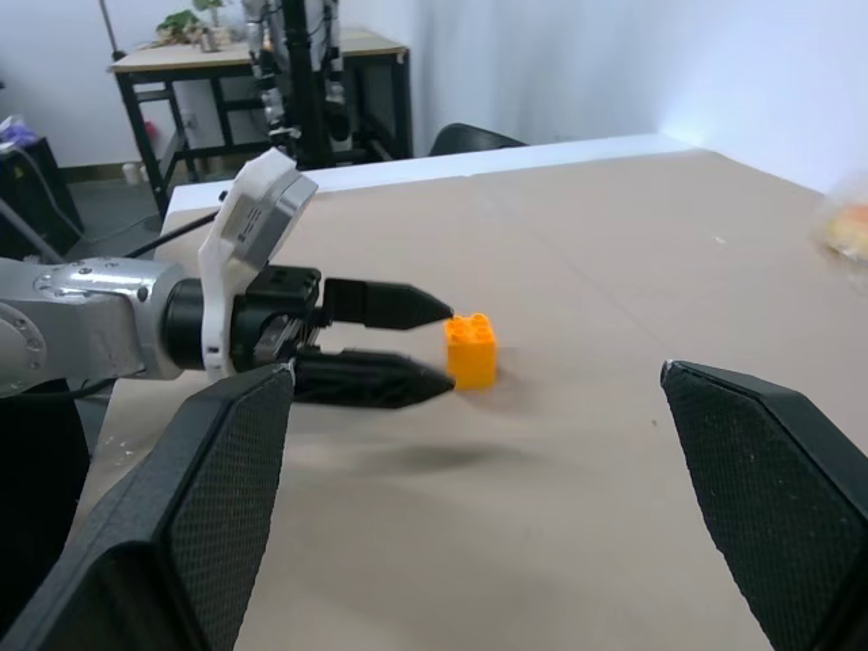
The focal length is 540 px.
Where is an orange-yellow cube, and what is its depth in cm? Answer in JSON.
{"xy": [471, 345], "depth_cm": 32.8}
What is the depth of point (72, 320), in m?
0.239
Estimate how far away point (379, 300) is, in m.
0.300
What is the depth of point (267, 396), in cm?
8.7
